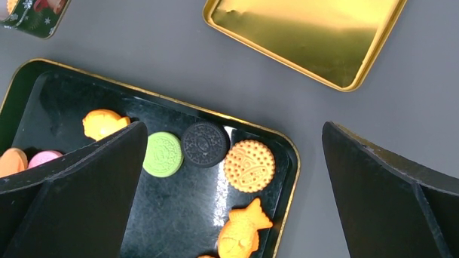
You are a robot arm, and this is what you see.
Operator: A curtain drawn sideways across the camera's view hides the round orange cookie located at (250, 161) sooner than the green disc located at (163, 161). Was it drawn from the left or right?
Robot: right
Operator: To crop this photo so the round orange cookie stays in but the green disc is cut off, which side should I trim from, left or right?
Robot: left
